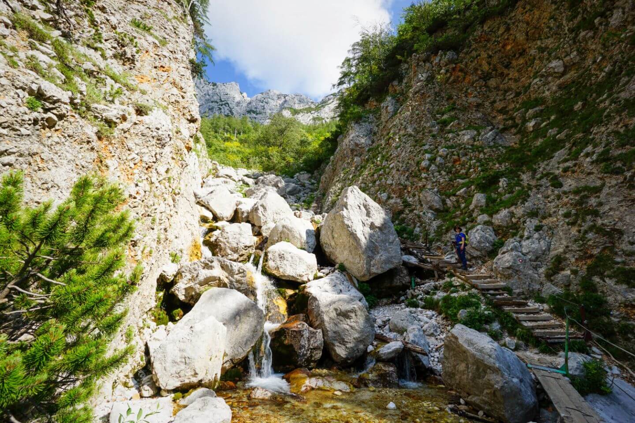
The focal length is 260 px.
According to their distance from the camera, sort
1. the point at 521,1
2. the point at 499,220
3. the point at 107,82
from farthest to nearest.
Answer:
the point at 521,1 > the point at 499,220 > the point at 107,82

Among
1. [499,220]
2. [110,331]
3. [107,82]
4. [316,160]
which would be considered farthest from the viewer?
[316,160]

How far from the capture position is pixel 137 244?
23.4 feet

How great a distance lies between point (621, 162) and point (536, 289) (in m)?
5.45

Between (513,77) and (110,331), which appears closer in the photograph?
(110,331)

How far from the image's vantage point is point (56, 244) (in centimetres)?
290

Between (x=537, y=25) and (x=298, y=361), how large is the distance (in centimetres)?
2372

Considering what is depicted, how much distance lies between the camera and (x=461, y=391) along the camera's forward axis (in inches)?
263

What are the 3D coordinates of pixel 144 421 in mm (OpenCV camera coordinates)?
(-3251, 3938, 4793)

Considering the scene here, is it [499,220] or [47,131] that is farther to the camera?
[499,220]

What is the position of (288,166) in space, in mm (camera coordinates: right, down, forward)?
(-4357, -6819, 38500)

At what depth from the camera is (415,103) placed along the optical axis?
2194 centimetres

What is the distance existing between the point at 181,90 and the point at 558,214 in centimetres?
1707

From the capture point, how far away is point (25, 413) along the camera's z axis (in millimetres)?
2514

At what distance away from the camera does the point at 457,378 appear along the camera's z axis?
6.75m

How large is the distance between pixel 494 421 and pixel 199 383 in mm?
7018

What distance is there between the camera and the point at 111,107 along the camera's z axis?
732 centimetres

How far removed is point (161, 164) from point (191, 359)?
20.0 feet

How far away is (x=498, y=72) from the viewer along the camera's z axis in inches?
737

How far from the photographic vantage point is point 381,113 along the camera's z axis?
26.9m

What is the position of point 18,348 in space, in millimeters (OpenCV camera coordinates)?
(-2876, 1316, 2453)

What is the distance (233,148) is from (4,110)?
41.6 meters

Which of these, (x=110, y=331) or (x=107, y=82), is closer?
(x=110, y=331)
